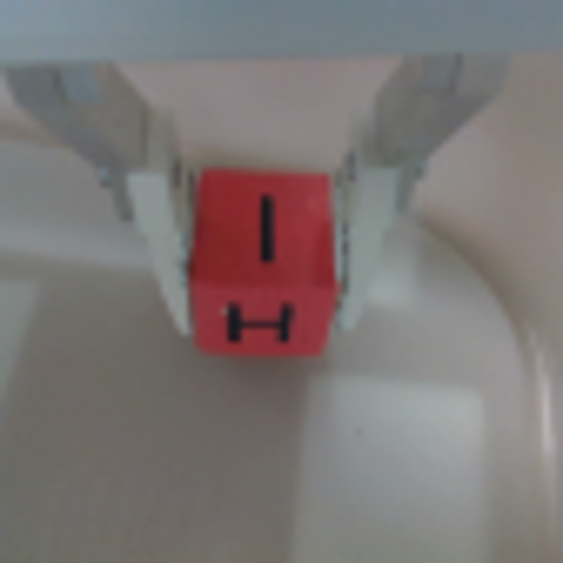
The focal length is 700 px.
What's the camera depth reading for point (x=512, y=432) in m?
0.203 m.
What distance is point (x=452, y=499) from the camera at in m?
0.191 m.
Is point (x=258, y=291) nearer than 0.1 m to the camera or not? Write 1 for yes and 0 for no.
0
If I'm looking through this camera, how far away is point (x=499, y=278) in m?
0.225 m.
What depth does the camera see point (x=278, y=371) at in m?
0.201 m.
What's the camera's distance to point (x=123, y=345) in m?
0.199 m.
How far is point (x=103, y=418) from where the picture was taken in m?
0.188 m.
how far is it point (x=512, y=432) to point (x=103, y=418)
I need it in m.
0.114 m.
